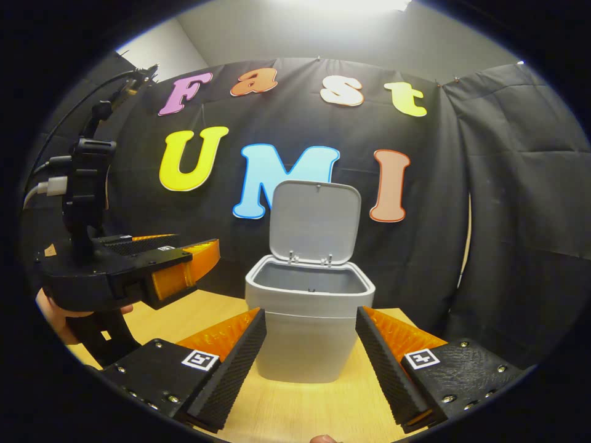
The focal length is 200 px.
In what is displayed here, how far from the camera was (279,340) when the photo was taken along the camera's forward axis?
26.6 cm

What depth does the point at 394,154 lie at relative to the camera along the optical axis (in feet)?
2.051

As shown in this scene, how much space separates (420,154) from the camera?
24.77 inches

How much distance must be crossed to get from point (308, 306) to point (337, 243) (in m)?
0.214

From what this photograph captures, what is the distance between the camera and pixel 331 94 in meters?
0.643

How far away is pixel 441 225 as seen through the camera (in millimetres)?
629

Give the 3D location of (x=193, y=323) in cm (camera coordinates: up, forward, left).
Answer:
(-34.4, 45.8, 31.8)

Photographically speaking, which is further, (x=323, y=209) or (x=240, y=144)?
(x=240, y=144)

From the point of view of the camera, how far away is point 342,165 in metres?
0.634

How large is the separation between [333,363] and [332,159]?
64.7 centimetres

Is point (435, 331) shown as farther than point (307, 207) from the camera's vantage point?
Yes

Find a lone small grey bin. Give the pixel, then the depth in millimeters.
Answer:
(309, 320), 256 millimeters

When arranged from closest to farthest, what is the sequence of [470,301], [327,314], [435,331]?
[327,314] < [470,301] < [435,331]

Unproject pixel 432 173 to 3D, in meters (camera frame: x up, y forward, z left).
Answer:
(0.228, 0.630, -0.548)

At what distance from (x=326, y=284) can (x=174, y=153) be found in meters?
0.779

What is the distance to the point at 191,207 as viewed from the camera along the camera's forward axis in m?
0.668

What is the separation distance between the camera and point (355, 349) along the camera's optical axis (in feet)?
1.379

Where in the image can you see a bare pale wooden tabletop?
(296,413)

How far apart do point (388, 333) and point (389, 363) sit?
32 mm
